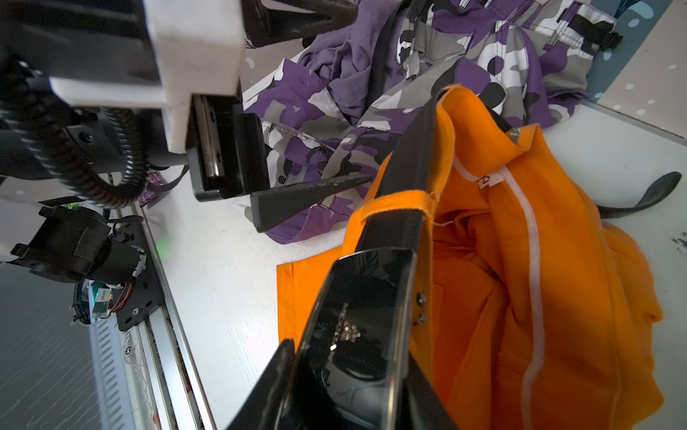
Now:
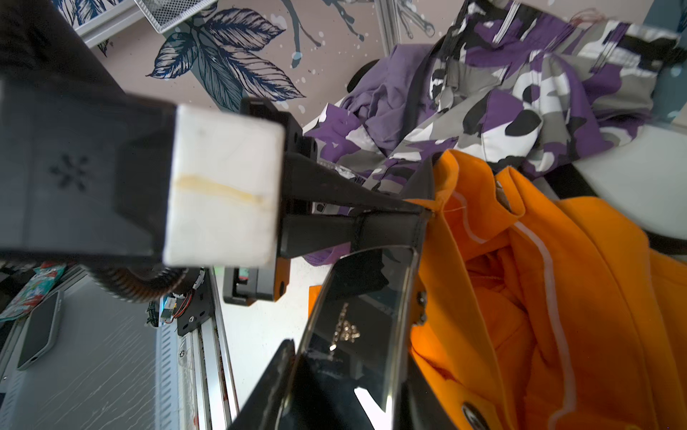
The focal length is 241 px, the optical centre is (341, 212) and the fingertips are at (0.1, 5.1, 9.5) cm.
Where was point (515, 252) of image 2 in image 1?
[495, 218]
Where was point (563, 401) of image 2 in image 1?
[532, 356]
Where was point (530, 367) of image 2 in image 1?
[503, 326]
